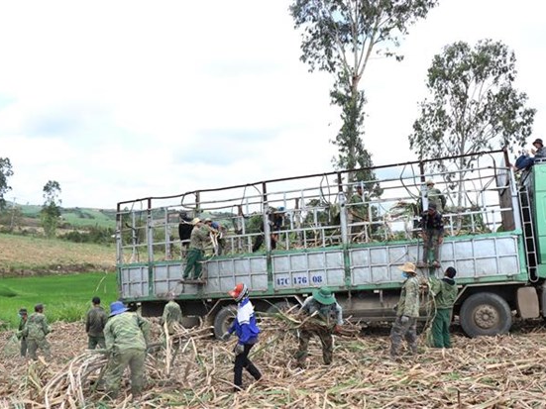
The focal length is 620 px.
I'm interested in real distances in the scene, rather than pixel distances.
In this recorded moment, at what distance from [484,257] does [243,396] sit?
5.67 meters

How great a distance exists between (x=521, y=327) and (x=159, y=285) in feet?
25.2

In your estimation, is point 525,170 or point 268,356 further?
point 525,170

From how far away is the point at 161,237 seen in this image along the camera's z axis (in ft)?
48.2

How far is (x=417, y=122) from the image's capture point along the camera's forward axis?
99.2 feet

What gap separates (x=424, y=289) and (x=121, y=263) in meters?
7.22

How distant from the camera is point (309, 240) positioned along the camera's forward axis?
45.0 ft

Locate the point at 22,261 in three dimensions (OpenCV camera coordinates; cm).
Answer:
(-1692, 388, 4189)

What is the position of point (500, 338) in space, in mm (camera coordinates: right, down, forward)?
(3998, 2347, 10788)

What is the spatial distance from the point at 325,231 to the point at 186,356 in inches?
216

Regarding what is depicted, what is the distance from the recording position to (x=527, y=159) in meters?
11.9

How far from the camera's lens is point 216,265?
13.2 m

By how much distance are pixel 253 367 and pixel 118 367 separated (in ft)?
5.78

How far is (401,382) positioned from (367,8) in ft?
70.7

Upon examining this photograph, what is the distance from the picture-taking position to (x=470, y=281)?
1120cm

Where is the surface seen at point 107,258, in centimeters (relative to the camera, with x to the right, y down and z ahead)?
(-1316, 434, 4932)

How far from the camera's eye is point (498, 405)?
6569 millimetres

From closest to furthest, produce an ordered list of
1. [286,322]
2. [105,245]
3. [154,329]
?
[286,322] < [154,329] < [105,245]

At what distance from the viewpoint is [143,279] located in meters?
14.0

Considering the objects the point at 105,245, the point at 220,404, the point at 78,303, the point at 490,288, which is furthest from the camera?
the point at 105,245

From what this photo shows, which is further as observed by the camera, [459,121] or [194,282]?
[459,121]

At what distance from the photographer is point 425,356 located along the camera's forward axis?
9441 mm

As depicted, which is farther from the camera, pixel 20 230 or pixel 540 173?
pixel 20 230
